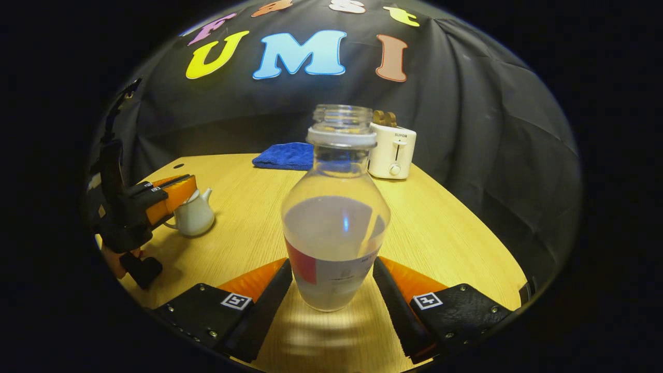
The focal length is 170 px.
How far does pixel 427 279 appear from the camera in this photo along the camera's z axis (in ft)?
0.290

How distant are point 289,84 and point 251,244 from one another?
0.585 meters

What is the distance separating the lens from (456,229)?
0.256 meters

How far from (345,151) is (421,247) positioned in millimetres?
235

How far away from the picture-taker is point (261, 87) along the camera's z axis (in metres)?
0.461

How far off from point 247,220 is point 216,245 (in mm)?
77

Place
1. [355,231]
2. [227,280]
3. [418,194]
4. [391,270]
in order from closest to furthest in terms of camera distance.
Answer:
[355,231] → [391,270] → [227,280] → [418,194]

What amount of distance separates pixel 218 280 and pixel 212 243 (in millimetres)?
77

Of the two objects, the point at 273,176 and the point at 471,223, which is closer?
the point at 471,223

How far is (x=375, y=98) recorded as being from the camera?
1.678 ft

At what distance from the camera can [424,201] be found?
34.8cm

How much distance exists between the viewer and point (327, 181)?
8.2 centimetres

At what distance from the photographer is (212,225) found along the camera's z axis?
0.231 metres

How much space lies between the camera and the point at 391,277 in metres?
0.101

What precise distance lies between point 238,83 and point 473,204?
1086mm

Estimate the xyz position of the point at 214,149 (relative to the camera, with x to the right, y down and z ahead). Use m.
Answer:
(-0.520, -0.203, 0.572)

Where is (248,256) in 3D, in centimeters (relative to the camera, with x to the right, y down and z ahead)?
(-11.6, 10.3, 19.1)

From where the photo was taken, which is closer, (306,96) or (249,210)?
(249,210)

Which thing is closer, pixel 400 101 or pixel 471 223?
pixel 471 223

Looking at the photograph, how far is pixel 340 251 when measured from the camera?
79 mm

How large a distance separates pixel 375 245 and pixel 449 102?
743 millimetres

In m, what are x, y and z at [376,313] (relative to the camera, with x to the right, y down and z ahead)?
(0.048, 0.154, 0.130)

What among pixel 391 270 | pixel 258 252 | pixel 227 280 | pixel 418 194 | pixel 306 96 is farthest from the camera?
pixel 306 96
